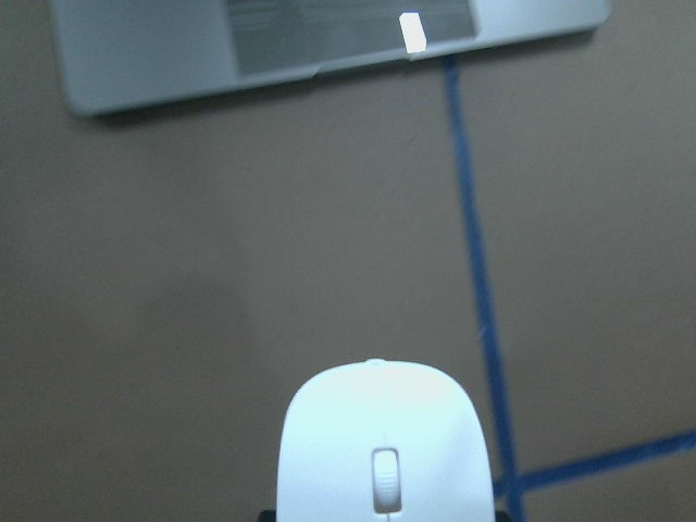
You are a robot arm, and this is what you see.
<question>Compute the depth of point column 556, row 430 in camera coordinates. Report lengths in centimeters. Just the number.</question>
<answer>28.3</answer>
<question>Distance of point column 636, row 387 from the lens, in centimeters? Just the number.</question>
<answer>29.1</answer>
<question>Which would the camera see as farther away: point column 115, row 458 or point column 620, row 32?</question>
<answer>point column 620, row 32</answer>
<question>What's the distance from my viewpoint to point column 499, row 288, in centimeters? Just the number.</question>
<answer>28.4</answer>
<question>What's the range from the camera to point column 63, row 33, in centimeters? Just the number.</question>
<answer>26.1</answer>
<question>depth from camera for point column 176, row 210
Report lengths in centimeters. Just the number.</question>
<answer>26.3</answer>
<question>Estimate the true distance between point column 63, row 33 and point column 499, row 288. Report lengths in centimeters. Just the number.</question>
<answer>26.9</answer>
